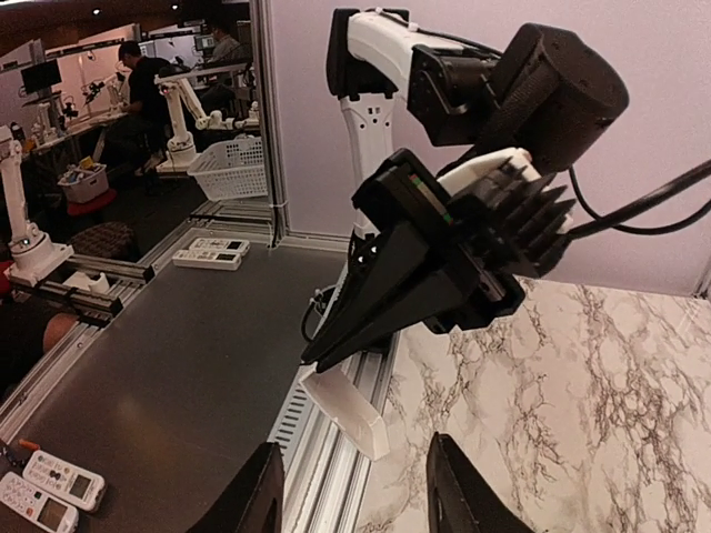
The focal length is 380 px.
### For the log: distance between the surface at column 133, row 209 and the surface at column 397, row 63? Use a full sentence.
In the real scene, the surface at column 133, row 209 and the surface at column 397, row 63 are separated by 2.970 meters, point to point.

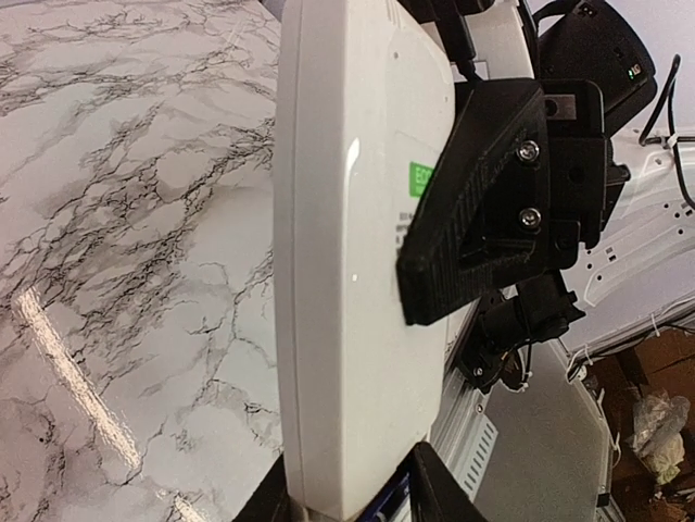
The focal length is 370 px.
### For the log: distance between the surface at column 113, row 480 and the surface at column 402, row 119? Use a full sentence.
In the real scene, the surface at column 113, row 480 and the surface at column 402, row 119 are separated by 0.255 meters, point to point.

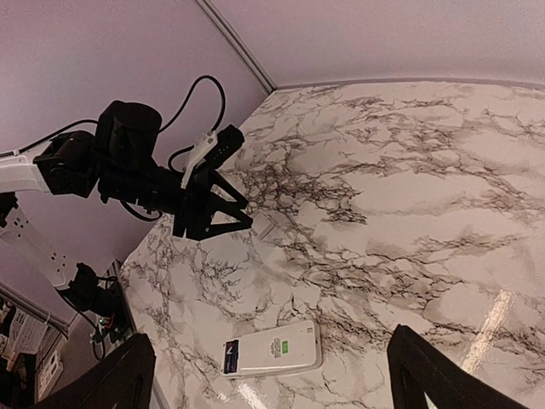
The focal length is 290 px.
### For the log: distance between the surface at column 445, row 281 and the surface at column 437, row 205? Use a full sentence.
In the real scene, the surface at column 445, row 281 and the surface at column 437, row 205 are separated by 0.100 meters, point to point.

